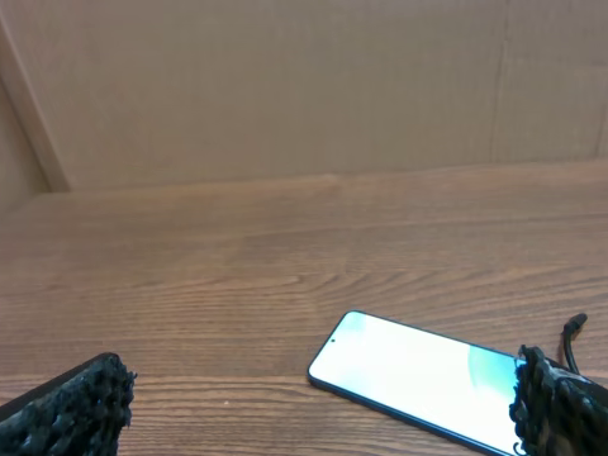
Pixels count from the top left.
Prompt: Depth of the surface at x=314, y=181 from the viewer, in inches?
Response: ~24 in.

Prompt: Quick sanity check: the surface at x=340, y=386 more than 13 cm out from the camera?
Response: Yes.

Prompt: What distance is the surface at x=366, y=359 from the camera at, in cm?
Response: ~30 cm.

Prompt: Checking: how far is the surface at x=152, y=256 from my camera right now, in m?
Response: ~0.48 m.

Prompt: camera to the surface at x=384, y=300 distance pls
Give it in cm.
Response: ~36 cm.

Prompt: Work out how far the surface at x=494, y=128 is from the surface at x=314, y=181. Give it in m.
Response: ~0.26 m.

